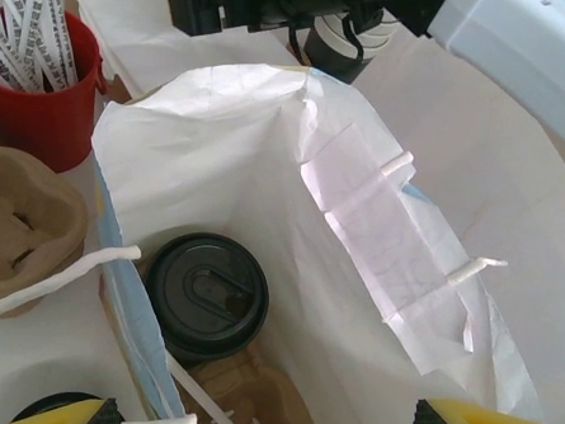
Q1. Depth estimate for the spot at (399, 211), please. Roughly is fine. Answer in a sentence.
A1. The distance from the camera to the spot at (399, 211) is 10 inches.

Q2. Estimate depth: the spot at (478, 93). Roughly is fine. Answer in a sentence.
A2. The range from the camera to the spot at (478, 93) is 29 inches.

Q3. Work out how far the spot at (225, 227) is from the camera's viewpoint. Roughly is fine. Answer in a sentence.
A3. In camera coordinates, the spot at (225, 227) has a depth of 16 inches.

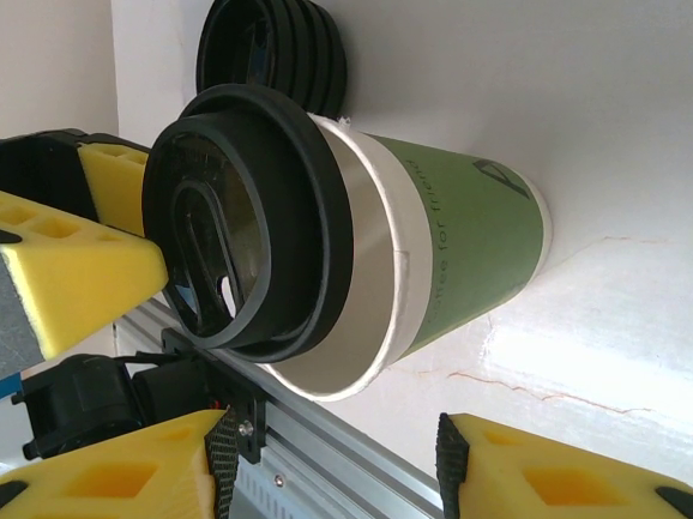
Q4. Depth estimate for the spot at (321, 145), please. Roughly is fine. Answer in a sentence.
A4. The distance from the camera to the spot at (321, 145) is 4 inches.

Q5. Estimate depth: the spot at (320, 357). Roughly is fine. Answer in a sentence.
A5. The range from the camera to the spot at (320, 357) is 6 inches.

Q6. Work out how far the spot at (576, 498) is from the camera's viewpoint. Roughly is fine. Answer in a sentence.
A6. In camera coordinates, the spot at (576, 498) has a depth of 3 inches.

